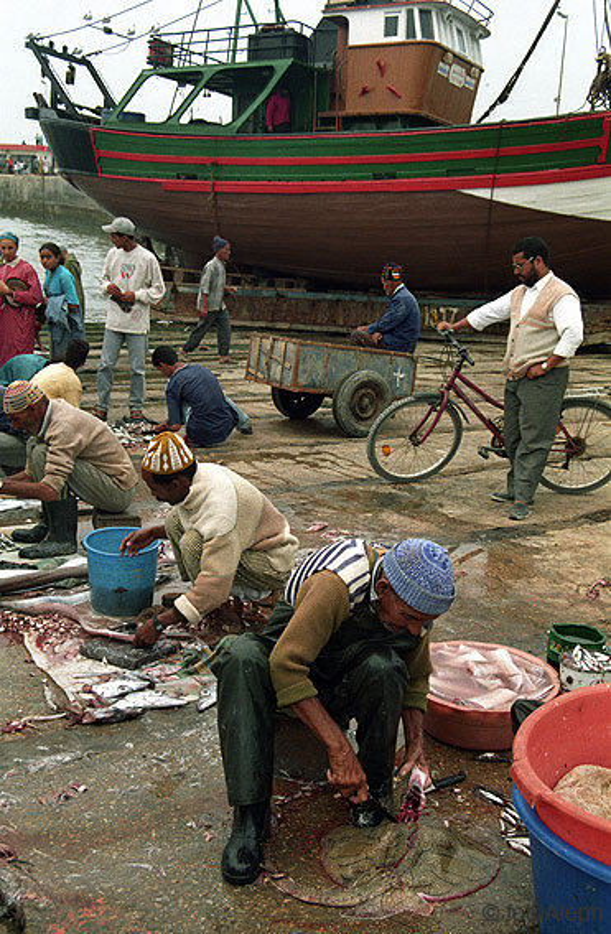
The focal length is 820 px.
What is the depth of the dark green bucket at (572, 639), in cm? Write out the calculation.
Edges: (546, 645), (606, 645)
Physical size ~ 26.2 cm
Apparent size = 606 - 546 = 60 px
Distance from the camera = focal length * physical size / apparent size = 820 * 26.2 / 60 = 358.1 cm
